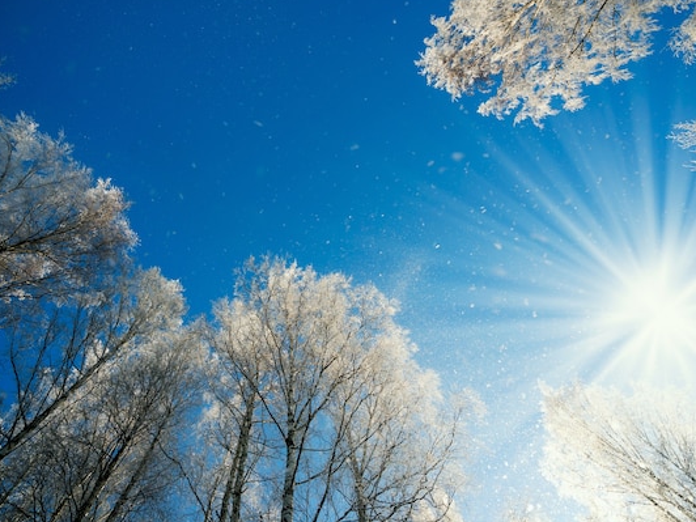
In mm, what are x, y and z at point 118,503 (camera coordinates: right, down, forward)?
(-4189, 4420, 6228)

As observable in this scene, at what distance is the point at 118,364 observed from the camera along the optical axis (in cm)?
918

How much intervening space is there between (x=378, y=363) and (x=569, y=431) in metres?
7.61

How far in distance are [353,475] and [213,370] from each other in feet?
14.0

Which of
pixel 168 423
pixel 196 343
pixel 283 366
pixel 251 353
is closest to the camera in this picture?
pixel 283 366

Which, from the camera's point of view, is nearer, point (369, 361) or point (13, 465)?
point (369, 361)

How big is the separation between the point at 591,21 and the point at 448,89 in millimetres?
2117

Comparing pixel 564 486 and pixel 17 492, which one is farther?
pixel 564 486

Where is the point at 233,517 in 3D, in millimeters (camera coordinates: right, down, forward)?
(-1708, 3834, 5081)

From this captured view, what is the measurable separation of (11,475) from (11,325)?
365cm

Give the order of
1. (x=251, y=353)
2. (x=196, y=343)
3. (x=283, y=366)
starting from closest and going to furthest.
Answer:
1. (x=283, y=366)
2. (x=251, y=353)
3. (x=196, y=343)

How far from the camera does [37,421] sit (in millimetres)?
6513

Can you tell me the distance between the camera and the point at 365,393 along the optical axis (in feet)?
20.6

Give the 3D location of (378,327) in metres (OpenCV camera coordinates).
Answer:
(0.60, 1.31, 6.57)

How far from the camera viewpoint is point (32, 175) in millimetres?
6782

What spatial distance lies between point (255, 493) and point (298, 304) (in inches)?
253

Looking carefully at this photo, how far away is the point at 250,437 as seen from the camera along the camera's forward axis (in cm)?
549

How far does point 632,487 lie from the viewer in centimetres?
838

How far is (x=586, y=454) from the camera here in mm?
9539

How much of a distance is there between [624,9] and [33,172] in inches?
412

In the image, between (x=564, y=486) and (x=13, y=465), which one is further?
(x=564, y=486)

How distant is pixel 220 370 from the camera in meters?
8.42

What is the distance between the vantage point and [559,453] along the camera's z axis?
10385 mm
